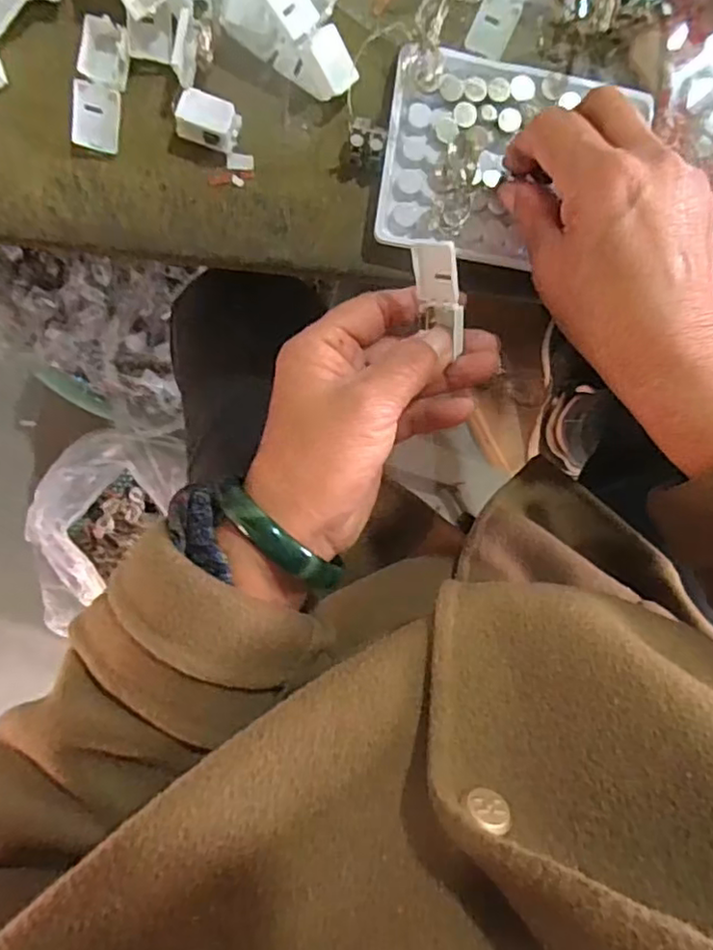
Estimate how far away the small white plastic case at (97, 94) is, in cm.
29.1
